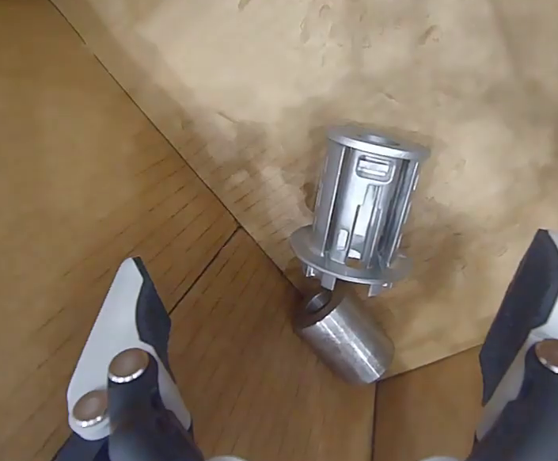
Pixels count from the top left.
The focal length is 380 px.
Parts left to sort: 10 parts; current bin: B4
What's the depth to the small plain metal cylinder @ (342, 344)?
~19.8 centimeters
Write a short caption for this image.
Two metal parts between gripper fingers
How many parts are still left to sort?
10 parts
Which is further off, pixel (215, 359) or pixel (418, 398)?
pixel (418, 398)
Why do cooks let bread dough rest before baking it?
Resting gives the yeast time to make gas, so the dough rises and the bread turns out lighter.
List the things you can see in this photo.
Slotted silver part, metal cylinder, brown paper, wooden surface, gripper fingers
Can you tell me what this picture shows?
Two metal parts lie close together on brown paper and a wooden surface, with gripper fingers at the lower left and right.
